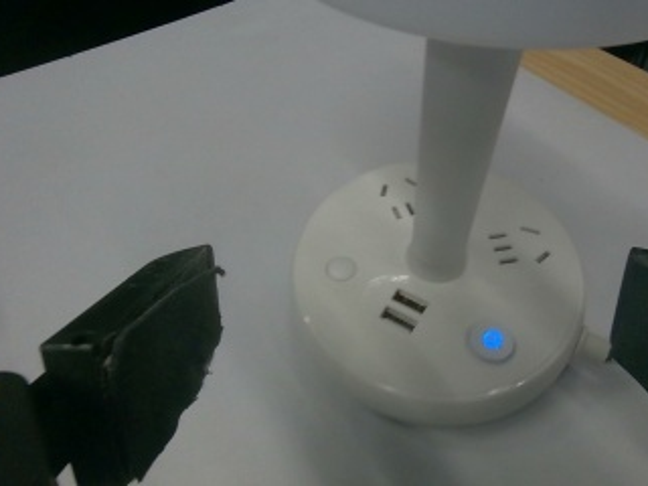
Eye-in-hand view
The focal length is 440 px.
**Question:** Can I get the width of the round button at x=491, y=339? (in millimeters) No need to be exact.
**Answer:** Around 15 millimeters, I'd say.

**Question:** I want to know how far the round button at x=491, y=339 is from the camera. (in millimeters) No need to be exact.
**Answer:** Roughly 155 millimeters from the viewpoint.

